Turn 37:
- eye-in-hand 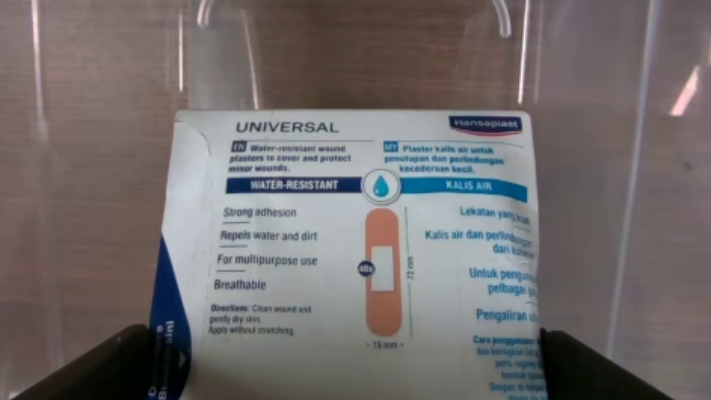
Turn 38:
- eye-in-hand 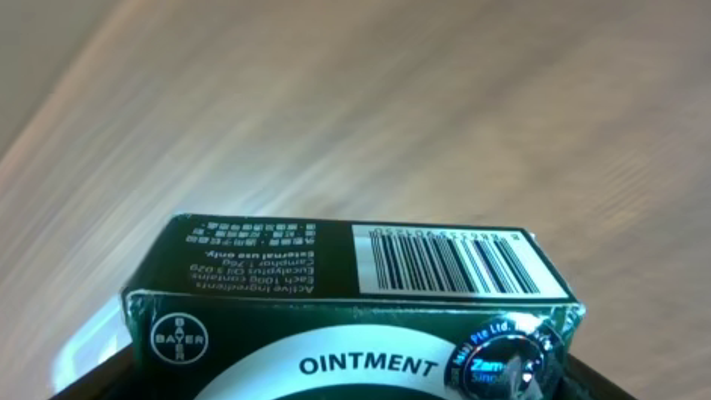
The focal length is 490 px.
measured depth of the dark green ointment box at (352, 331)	6.8 cm
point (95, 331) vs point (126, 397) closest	point (126, 397)
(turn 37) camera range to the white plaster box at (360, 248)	9.2 cm
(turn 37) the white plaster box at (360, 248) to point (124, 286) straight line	12.6 cm
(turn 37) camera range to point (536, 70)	16.0 cm
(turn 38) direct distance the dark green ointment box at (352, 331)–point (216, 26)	37.0 cm
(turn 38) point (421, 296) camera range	6.9 cm
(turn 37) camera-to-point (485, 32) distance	15.7 cm
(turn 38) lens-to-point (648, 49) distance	27.1 cm
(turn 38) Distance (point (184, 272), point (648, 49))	29.3 cm
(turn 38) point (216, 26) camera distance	38.5 cm
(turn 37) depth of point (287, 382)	8.6 cm
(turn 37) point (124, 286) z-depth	18.1 cm
